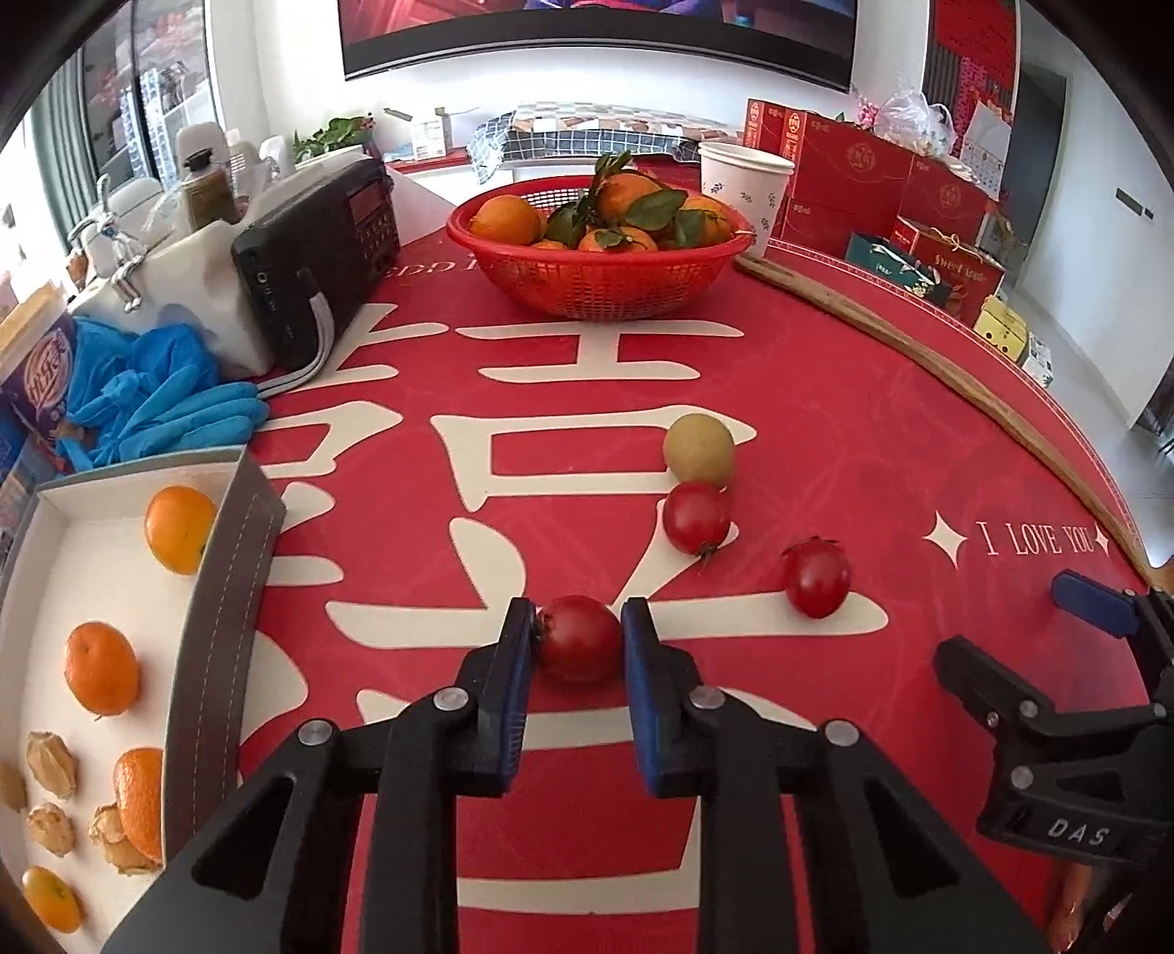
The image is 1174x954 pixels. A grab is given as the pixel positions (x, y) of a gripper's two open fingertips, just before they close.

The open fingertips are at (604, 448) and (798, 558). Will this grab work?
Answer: No

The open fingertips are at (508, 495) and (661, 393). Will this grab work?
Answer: No

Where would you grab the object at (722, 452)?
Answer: [[631, 492], [759, 504]]

